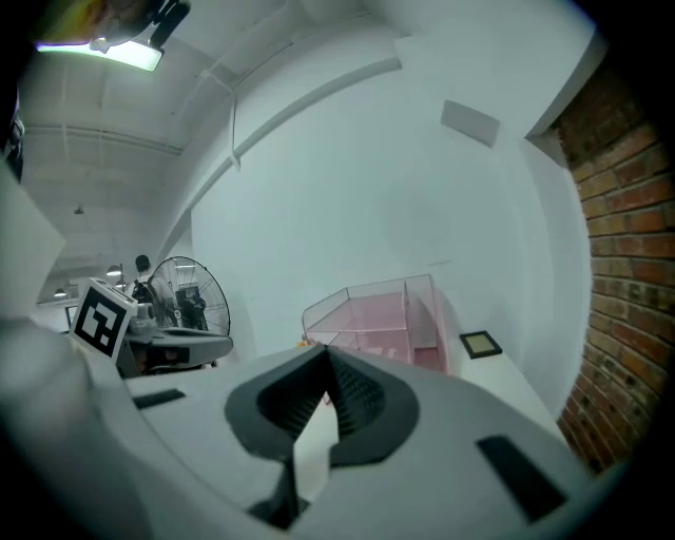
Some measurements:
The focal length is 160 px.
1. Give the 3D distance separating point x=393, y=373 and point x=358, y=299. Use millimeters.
547mm.
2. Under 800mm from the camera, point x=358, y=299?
Yes.
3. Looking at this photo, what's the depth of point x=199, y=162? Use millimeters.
1196mm.
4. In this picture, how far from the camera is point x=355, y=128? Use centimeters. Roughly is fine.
60cm.
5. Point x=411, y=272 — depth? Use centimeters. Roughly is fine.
57cm.
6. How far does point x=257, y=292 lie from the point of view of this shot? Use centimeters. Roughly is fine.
94cm.
